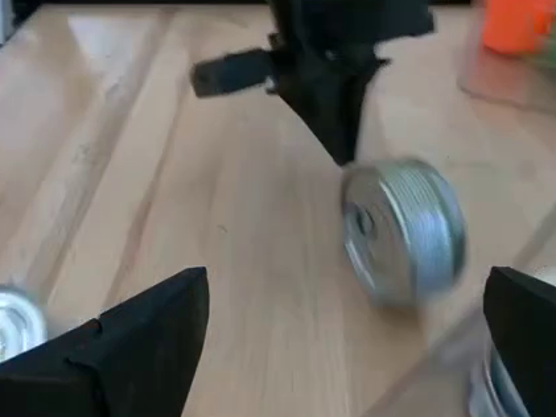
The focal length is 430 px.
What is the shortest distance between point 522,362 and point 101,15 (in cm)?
61.2

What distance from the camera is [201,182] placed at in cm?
34.3

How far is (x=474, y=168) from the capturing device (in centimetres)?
34.4

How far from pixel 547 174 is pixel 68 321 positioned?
14.48 inches

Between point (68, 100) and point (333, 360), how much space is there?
1.168ft

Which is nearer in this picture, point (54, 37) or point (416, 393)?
point (416, 393)

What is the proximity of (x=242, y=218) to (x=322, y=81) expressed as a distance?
4.48 inches

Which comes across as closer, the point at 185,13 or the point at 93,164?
the point at 93,164

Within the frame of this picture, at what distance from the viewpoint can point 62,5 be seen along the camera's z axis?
0.576 meters

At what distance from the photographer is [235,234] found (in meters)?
0.307

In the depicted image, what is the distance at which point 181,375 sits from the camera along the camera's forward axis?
90 mm

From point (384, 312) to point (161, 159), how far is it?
220mm

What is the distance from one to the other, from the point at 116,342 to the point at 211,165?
0.296 meters

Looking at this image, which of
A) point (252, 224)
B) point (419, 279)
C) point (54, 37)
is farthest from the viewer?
point (54, 37)

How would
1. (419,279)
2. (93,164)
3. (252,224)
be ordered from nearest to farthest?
1. (419,279)
2. (252,224)
3. (93,164)

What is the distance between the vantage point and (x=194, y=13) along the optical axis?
553 millimetres

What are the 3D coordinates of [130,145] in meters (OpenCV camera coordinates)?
(-0.127, -0.054, 0.377)

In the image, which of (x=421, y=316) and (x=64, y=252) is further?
(x=64, y=252)

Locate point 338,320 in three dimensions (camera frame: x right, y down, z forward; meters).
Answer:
(0.037, 0.068, 0.257)

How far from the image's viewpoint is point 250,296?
27.1 centimetres

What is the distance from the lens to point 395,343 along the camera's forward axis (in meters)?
0.245

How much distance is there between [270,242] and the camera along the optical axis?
30.0 cm

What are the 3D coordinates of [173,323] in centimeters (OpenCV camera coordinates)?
(-2.0, 2.3, 8.5)
